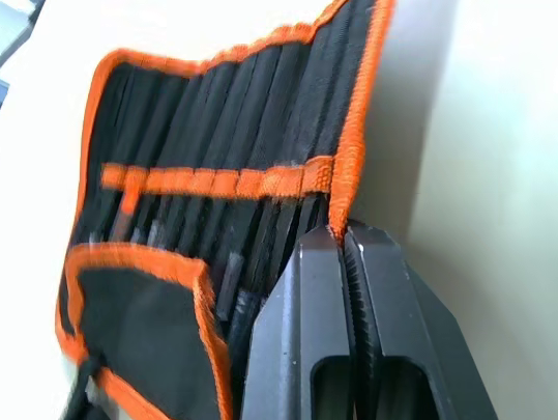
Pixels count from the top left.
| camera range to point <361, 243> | 3.0 in |
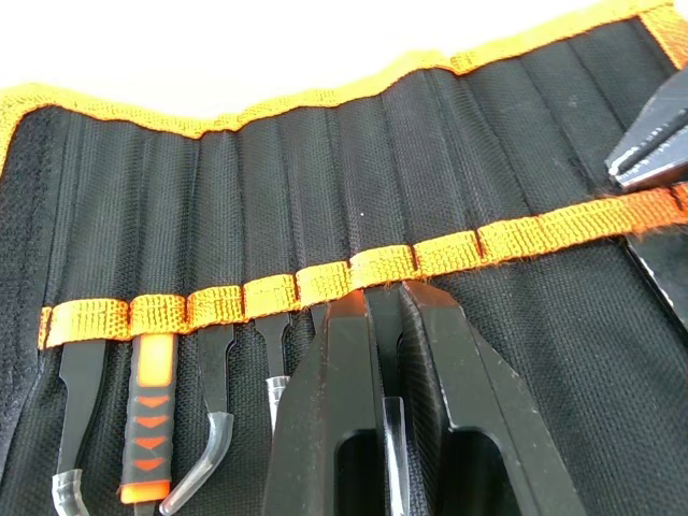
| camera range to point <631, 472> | 3.1 in |
